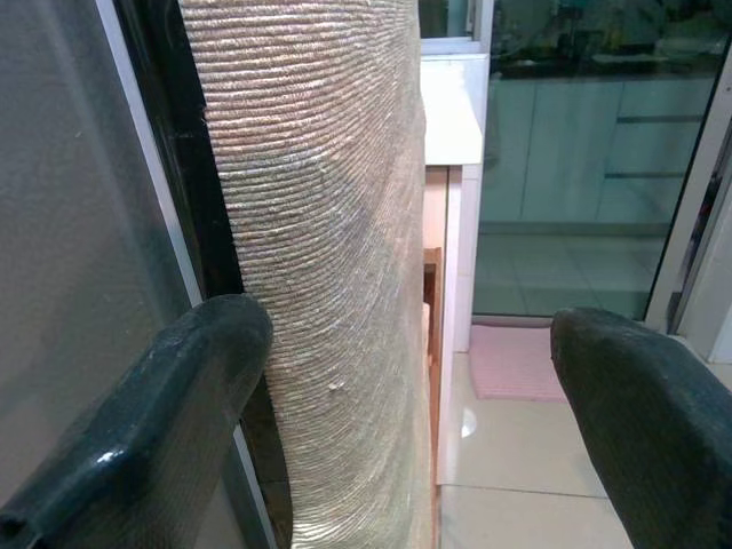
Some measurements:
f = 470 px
Prompt: The point at <343, 353>: more than 0.2 m from the lens or not? (yes/no)
Response: no

Prompt: Give me the range from the camera to the point at <32, 295>.
Response: 0.112 m

Prompt: Range to the point at <241, 209>?
Response: 0.096 m

